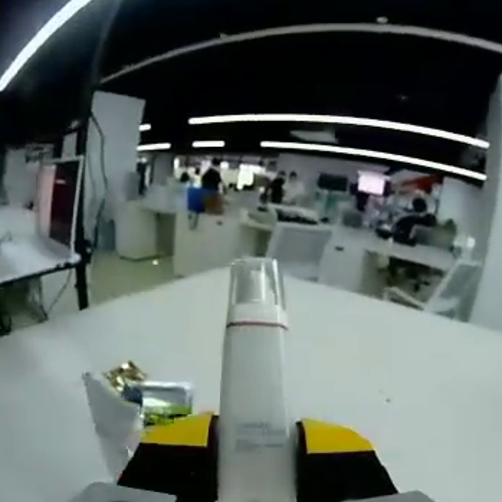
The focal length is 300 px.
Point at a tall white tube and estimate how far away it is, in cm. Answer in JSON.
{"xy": [258, 436], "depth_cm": 9.4}
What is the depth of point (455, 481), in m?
0.29
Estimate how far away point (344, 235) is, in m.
2.77
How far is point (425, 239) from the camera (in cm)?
332.6
